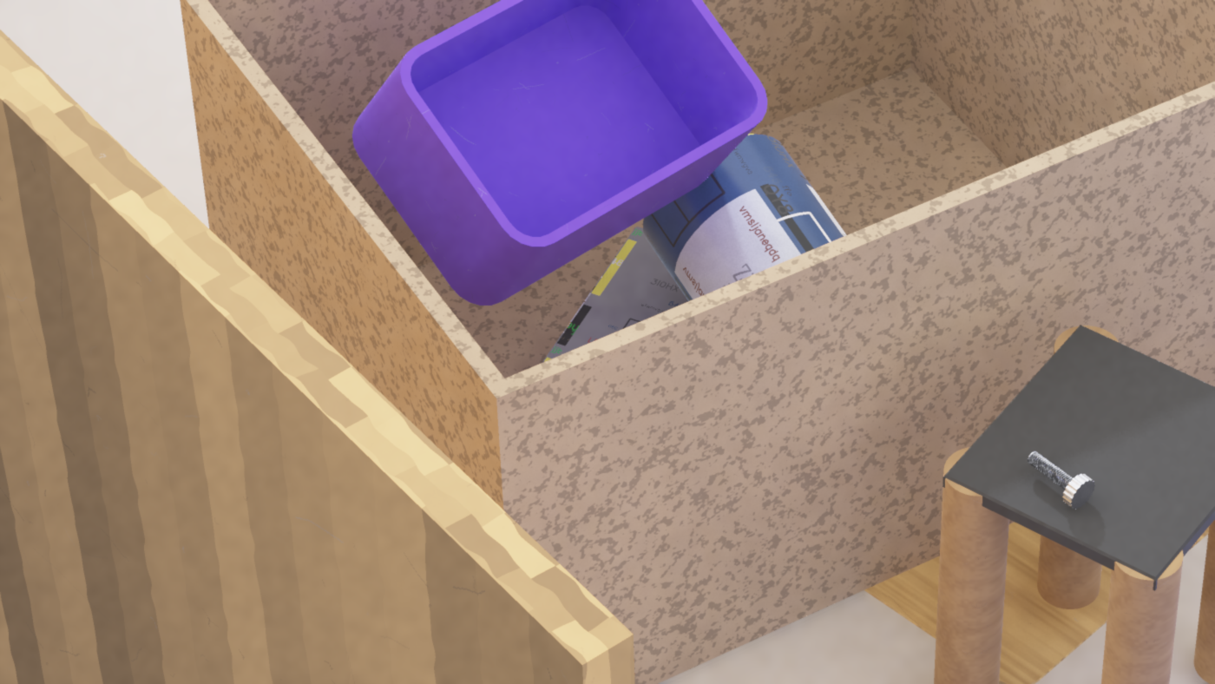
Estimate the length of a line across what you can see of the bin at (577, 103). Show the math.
Physical span: about 17.0 cm
Opposite edges: (396, 210), (717, 22)
Apparent span = sqrt((717 - 396)^2 + (210 - 22)^2) = 372 px
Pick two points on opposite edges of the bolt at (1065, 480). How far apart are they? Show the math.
Physical span: about 3.2 cm
Opposite edges: (1030, 454), (1089, 499)
Apparent span = sqrt((1089 - 1030)^2 + (499 - 454)^2) = 74 px
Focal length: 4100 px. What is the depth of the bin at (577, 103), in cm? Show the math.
Distance = focal length * physical span / apparent span = 4100 * 17.0 / 372 = 187.4 cm
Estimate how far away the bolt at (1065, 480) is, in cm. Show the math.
Distance = focal length * physical span / apparent span = 4100 * 3.2 / 74 = 177.3 cm
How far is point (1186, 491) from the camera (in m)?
1.702
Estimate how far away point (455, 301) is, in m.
2.010
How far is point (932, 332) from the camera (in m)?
1.778
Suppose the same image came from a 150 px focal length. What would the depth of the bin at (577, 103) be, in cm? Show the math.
Distance = focal length * physical span / apparent span = 150 * 17.0 / 372 = 6.9 cm
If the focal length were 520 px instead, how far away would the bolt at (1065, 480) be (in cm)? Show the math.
Distance = focal length * physical span / apparent span = 520 * 3.2 / 74 = 22.5 cm
